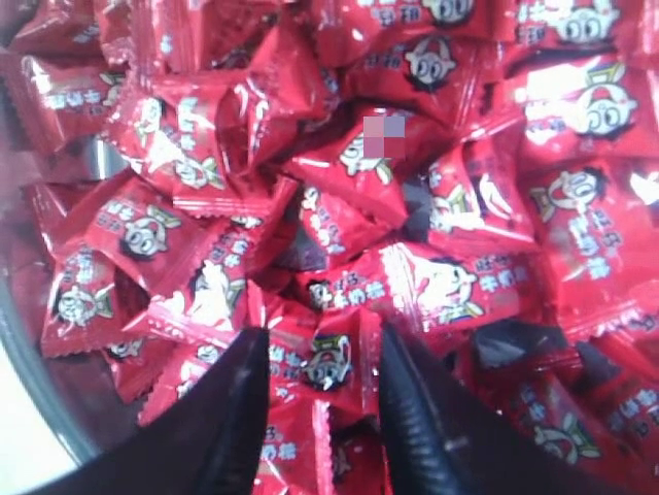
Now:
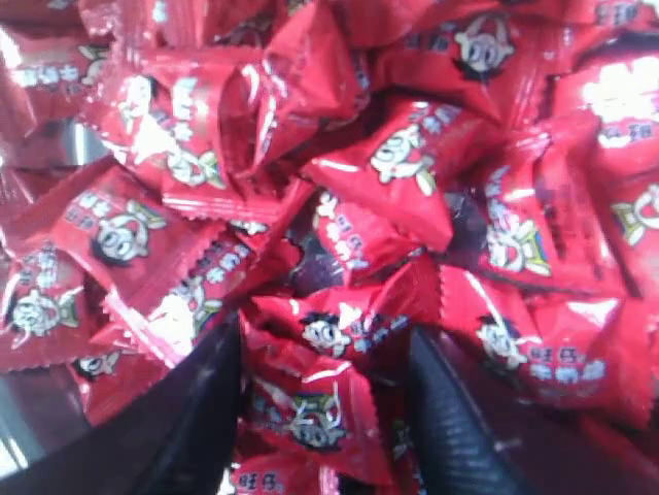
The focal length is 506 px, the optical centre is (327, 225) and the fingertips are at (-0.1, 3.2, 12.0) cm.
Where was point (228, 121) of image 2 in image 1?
[224, 131]
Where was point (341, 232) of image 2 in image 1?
[321, 221]
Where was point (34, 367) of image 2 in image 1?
[77, 352]
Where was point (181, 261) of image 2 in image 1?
[195, 253]
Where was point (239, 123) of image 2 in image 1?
[233, 132]
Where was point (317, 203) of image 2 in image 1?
[302, 198]
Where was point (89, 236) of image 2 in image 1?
[117, 237]
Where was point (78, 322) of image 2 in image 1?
[112, 313]
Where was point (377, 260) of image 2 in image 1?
[351, 245]
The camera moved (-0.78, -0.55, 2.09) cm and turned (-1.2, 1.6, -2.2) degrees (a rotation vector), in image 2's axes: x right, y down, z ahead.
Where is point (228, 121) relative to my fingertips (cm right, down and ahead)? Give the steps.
Same point in image 1: (224, 131)
Lens distortion: small
Without the rotation = (224, 131) rotated by (1.2, -1.6, 2.2) degrees = (213, 115)
Disparity in x = 213 − 228 = -15 px
Pixels from centre = 213 − 327 = -114 px
Depth = (focal length × move right − pixels from centre × move ahead) / disparity = (506 × (-0.78) − (-114) × 2.09) / (-15) = (-394.68 − (-238.26)) / (-15) = -156.42 / (-15) = 10.4 cm
Right of the camera = (x − centre x) × depth / focal length = (228 − 327) × 10.4 / 506 = -2.0 cm
Down from the camera = (y − centre y) × depth / focal length = (121 − 225) × 10.4 / 506 = -2.1 cm
Offset = (right, down, depth) − fingertips = (-2.0, -2.1, 10.4) − (-0.1, 3.2, 12.0) = (-1.9, -5.3, -1.6) cm
Between the fingers? no
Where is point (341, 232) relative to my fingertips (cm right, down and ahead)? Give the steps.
Same point in image 1: (321, 221)
Lens distortion: small
Without the rotation = (321, 221) rotated by (1.2, -1.6, 2.2) degrees = (307, 210)
Disparity in x = 307 − 341 = -34 px
Pixels from centre = 307 − 327 = -20 px
Depth = (focal length × move right − pixels from centre × move ahead) / disparity = (506 × (-0.78) − (-20) × 2.09) / (-34) = (-394.68 − (-41.8)) / (-34) = -352.88 / (-34) = 10.4 cm
Right of the camera = (x − centre x) × depth / focal length = (341 − 327) × 10.4 / 506 = 0.3 cm
Down from the camera = (y − centre y) × depth / focal length = (232 − 225) × 10.4 / 506 = 0.1 cm
Offset = (right, down, depth) − fingertips = (0.3, 0.1, 10.4) − (-0.1, 3.2, 12.0) = (0.4, -3.1, -1.6) cm
Between the fingers? no
